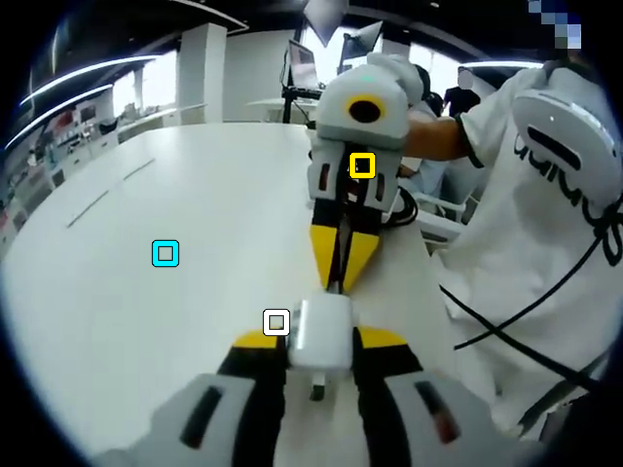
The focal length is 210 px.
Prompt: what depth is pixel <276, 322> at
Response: Around 13.7 cm.

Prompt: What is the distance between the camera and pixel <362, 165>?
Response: Around 18.0 cm.

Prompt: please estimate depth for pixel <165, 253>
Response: Around 17.0 cm.

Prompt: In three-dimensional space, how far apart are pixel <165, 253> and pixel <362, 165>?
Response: Around 21.5 cm.

